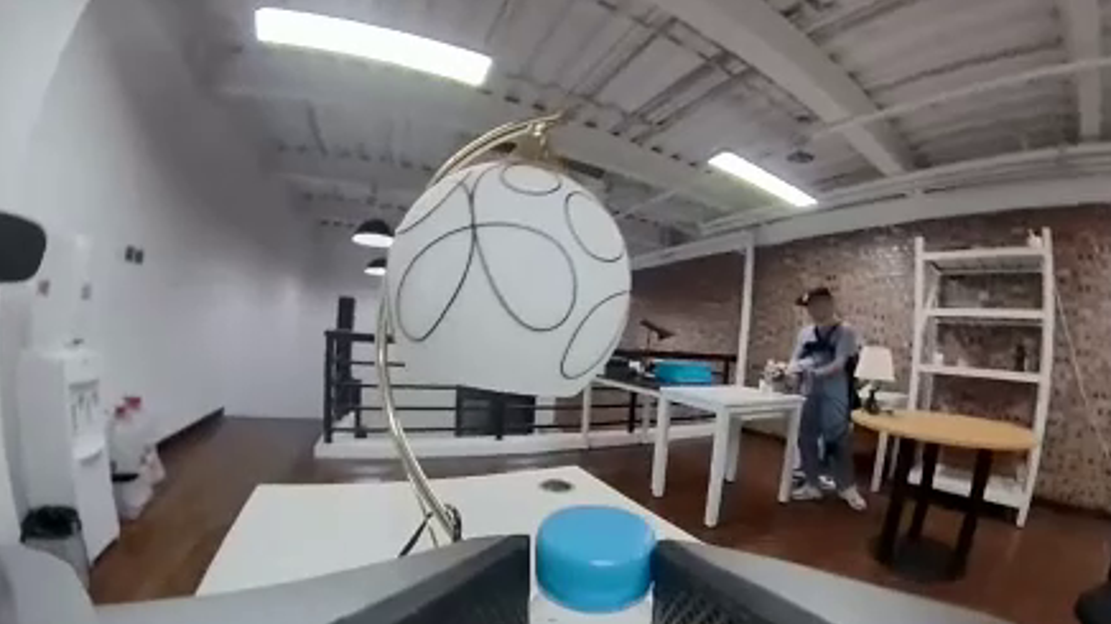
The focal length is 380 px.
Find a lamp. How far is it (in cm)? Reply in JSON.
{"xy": [505, 276], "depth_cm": 14.1}
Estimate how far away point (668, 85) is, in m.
2.555
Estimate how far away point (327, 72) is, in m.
2.161
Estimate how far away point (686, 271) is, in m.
5.676
